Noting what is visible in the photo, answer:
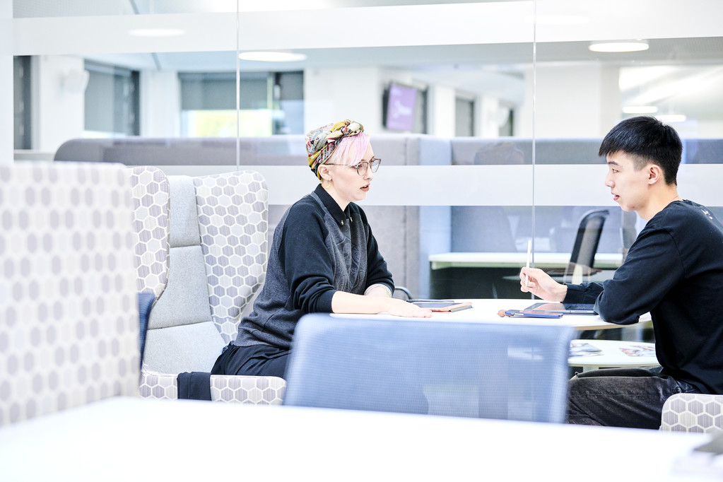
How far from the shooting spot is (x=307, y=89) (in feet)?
13.8

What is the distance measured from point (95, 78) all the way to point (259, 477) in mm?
4112

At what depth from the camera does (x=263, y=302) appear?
2.53 metres

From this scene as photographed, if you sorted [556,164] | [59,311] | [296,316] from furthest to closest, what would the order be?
[556,164] → [296,316] → [59,311]

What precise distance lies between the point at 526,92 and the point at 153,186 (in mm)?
2100

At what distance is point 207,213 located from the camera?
3.07m

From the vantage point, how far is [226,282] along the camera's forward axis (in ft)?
10.0

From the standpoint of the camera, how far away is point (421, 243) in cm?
409

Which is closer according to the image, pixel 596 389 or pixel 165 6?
pixel 596 389

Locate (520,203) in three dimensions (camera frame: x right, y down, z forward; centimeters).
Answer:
(79, -19, 392)

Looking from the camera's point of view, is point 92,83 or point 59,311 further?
point 92,83

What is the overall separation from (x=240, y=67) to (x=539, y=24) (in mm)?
1581

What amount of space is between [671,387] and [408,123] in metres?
2.31

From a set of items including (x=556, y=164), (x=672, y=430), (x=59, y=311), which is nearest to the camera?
(x=59, y=311)

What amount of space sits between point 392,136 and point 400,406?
10.1ft

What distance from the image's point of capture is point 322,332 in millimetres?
1143

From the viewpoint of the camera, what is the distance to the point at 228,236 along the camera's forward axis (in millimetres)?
3068

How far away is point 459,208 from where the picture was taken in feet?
13.1

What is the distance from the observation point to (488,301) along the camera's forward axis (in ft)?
9.26

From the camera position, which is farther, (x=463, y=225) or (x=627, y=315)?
(x=463, y=225)

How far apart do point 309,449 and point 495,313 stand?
5.74 ft

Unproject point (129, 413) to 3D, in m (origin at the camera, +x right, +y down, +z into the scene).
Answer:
(-0.25, 0.19, 0.86)

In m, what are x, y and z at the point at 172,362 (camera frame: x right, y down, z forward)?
(-0.67, 0.43, 2.78)
